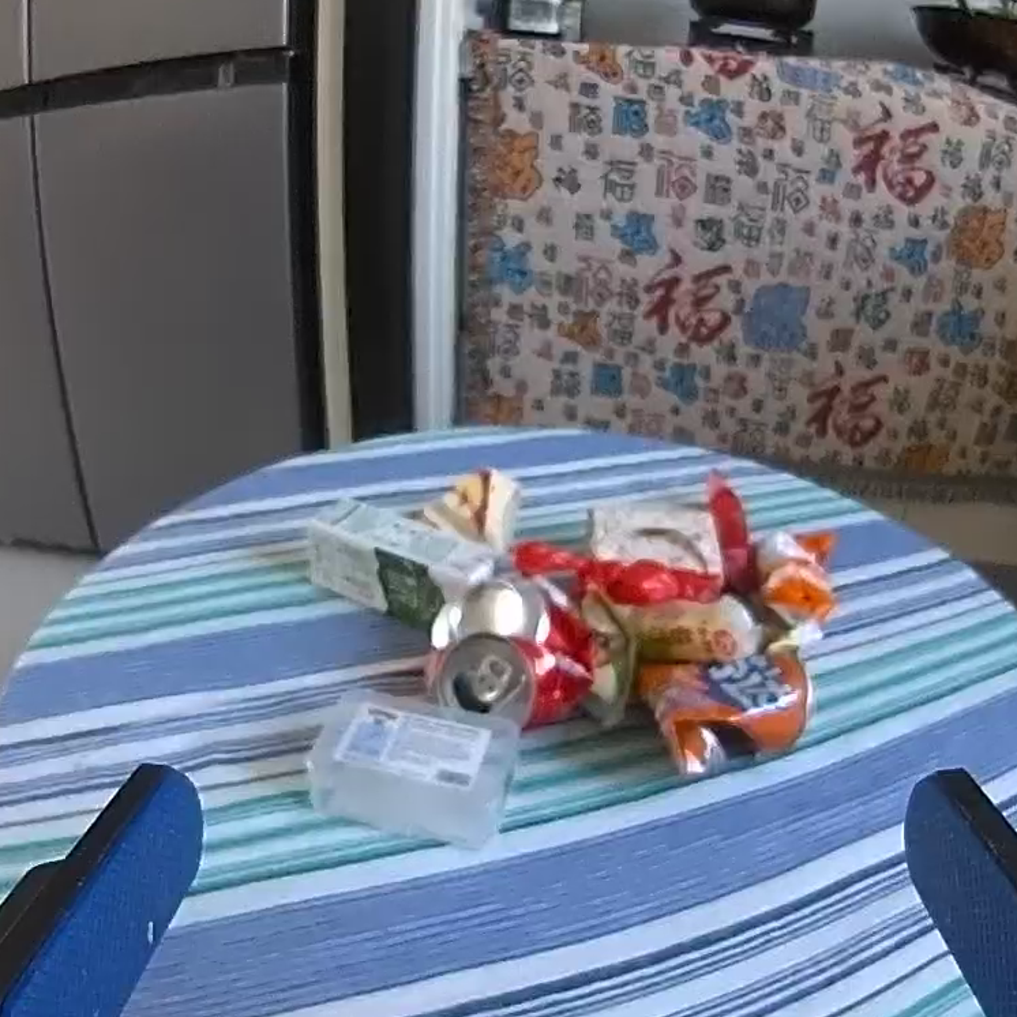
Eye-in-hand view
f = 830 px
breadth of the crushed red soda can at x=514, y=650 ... 0.093m
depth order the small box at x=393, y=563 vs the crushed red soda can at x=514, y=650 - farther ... the small box
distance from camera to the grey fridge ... 1.133m
